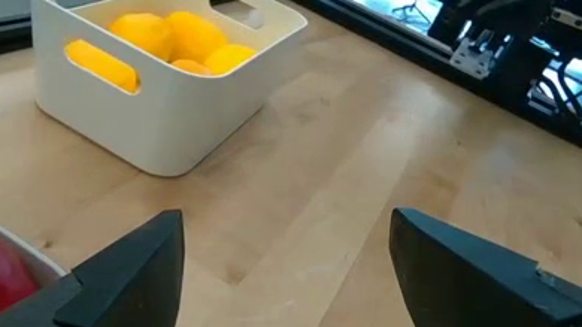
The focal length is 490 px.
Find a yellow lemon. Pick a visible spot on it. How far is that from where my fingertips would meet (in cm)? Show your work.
Where the fingertips would meet: pixel (286, 238), depth ≈ 11.0 cm
Yellow lemon: pixel (142, 29), depth ≈ 37.3 cm
Ahead = object depth - fingertip depth = 37.3 - 11.0 = 26.3 cm
Right of the fingertips ≈ -8.6 cm
Down from the fingertips ≈ -11.6 cm
Total distance = √(ahead² + right² + down²) = √(26.3² + (-8.6)² + (-11.6)²) = 30.0 cm
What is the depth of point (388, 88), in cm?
57.2
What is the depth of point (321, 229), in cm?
32.2
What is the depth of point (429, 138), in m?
0.50
